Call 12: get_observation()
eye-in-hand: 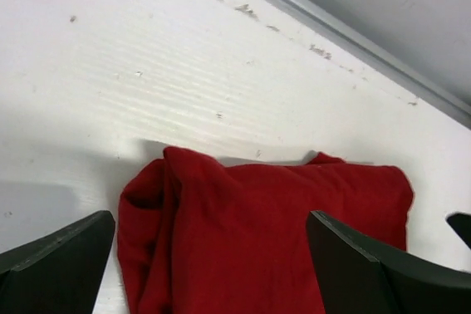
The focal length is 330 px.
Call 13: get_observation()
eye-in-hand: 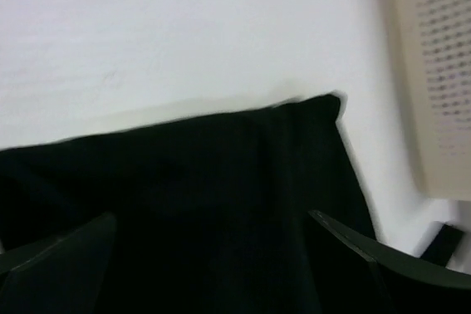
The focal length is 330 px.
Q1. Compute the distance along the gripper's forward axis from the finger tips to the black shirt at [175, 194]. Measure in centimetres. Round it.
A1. ~2 centimeters

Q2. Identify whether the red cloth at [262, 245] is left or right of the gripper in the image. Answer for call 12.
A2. right

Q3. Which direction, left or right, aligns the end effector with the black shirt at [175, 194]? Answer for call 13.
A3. left

